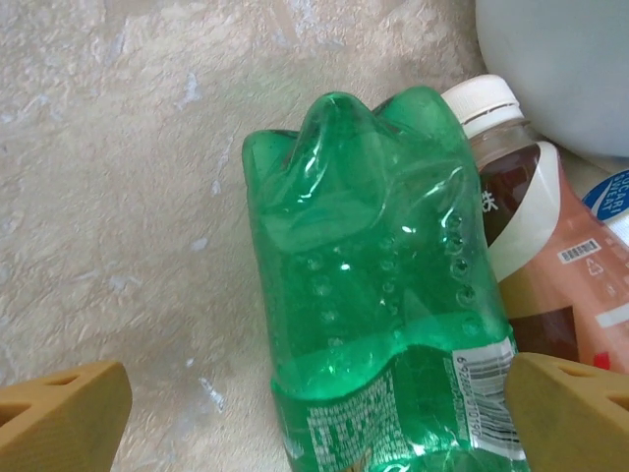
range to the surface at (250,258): 12.6 centimetres
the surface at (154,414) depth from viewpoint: 11.4 centimetres
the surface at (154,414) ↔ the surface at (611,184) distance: 16.7 centimetres
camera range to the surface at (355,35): 14.4 centimetres
